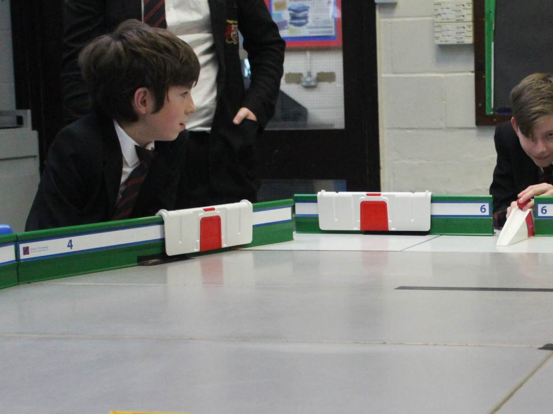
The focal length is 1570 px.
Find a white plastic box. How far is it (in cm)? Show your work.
Location: (374, 210)
Endpoints: (317, 210), (431, 211)
Apparent span = sqrt((431 - 317)**2 + (211 - 210)**2) = 114 px
True span ~ 25.7 cm
Depth = focal length * true span / apparent span = 1570 * 25.7 / 114 = 353.9 cm
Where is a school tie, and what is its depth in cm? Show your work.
Location: (133, 185)
Endpoints: (114, 220), (147, 149)
Apparent span = sqrt((147 - 114)**2 + (220 - 149)**2) = 78 px
True span ~ 16.8 cm
Depth = focal length * true span / apparent span = 1570 * 16.8 / 78 = 338.2 cm
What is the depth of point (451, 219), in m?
3.55
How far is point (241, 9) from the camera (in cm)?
372.1
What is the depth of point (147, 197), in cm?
336.9
